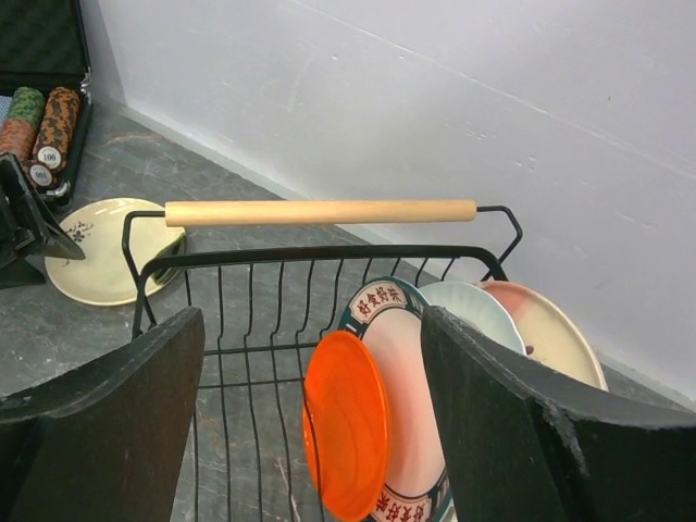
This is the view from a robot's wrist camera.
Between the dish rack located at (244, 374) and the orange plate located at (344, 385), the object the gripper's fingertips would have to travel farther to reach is the dish rack.
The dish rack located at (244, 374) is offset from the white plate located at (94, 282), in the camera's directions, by 7 inches right, 4 inches down and 1 inch back.
